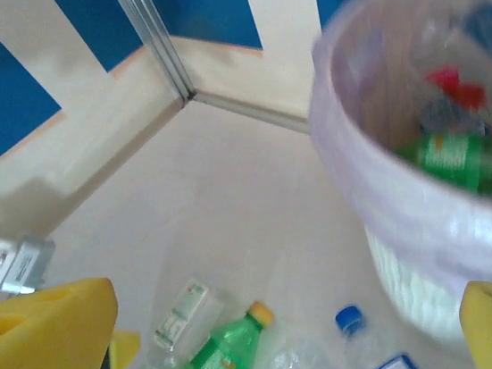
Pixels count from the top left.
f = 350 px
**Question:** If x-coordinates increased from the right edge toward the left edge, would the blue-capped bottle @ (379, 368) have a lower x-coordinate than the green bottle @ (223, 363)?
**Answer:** yes

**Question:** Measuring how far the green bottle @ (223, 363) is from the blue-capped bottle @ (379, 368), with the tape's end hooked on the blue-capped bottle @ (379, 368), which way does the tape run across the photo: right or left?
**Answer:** left

